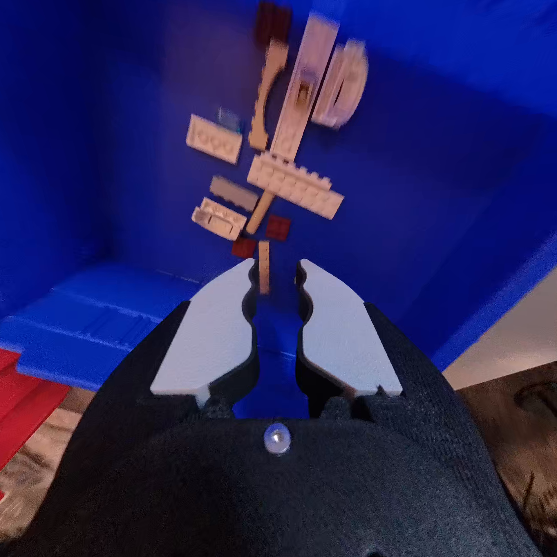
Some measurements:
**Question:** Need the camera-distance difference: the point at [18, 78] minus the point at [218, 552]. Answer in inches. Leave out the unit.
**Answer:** 2.9

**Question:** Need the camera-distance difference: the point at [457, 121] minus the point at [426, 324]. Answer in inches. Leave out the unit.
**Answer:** -1.7

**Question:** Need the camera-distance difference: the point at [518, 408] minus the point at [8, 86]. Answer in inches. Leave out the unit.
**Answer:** 49.7

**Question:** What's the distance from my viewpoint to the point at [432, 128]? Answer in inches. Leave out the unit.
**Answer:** 5.4

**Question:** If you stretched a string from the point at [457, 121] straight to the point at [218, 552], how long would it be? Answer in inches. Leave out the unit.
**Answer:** 7.9

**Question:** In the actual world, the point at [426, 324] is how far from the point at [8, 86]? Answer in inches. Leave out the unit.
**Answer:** 10.9

